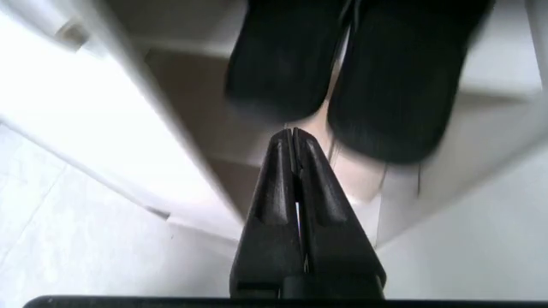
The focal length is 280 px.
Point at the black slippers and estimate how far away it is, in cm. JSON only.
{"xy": [402, 77], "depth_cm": 20.0}
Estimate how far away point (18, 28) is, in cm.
20.1
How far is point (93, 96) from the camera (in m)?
0.255
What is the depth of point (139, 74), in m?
0.219
